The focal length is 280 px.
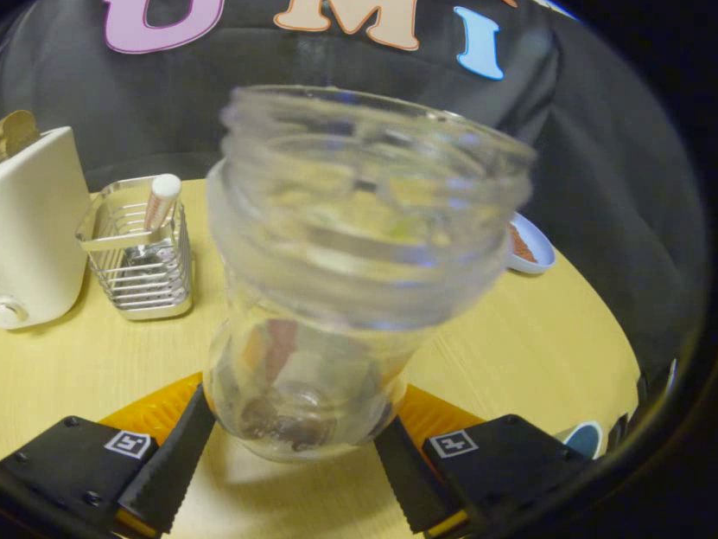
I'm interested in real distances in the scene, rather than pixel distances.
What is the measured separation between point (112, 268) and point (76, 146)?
1.629ft

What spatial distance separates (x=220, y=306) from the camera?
21.7cm

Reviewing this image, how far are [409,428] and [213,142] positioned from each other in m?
0.596

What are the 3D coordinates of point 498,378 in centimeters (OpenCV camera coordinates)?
(14.2, 11.9, 23.5)

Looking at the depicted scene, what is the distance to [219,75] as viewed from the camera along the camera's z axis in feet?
1.183

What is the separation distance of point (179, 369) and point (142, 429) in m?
0.111

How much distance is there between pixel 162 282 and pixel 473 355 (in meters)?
0.285

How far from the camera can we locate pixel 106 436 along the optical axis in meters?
0.047

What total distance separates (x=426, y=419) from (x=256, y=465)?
0.386 ft

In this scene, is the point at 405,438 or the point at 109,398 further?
the point at 109,398

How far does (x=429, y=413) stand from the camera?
0.107 meters

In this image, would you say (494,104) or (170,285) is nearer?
(170,285)

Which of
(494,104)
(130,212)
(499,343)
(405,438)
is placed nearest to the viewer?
(405,438)

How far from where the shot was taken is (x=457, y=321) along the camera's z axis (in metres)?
0.284

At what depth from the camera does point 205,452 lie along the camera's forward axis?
0.122m

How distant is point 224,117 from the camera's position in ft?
1.407

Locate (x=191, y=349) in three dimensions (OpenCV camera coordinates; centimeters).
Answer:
(-12.3, 7.1, 17.8)

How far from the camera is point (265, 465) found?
0.132 metres

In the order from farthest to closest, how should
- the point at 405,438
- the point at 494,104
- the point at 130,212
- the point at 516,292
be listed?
1. the point at 494,104
2. the point at 516,292
3. the point at 130,212
4. the point at 405,438

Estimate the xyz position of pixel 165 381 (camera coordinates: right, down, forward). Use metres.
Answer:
(-0.131, 0.094, 0.150)

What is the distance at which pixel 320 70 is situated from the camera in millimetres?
434

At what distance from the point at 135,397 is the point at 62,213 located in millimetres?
191
